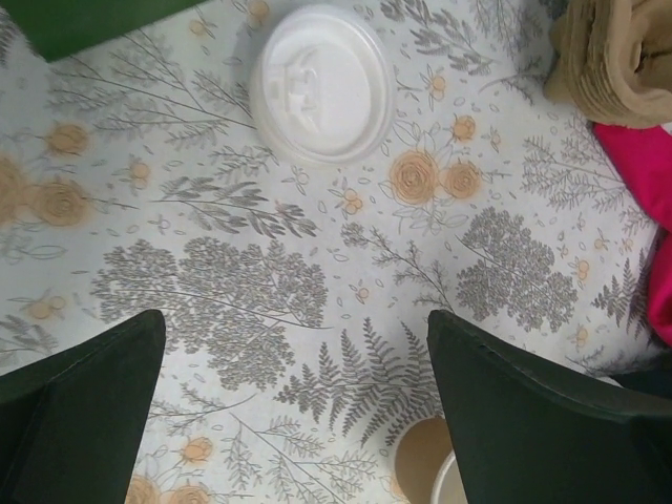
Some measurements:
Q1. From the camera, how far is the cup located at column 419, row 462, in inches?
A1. 12.1 inches

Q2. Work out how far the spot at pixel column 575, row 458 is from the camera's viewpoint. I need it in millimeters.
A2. 72 millimeters

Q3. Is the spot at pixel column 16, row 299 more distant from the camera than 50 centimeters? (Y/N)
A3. N

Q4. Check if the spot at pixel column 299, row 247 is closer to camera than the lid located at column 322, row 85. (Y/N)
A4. N

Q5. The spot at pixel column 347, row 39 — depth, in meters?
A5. 0.276 meters

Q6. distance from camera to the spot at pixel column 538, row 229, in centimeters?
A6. 38.1 centimeters

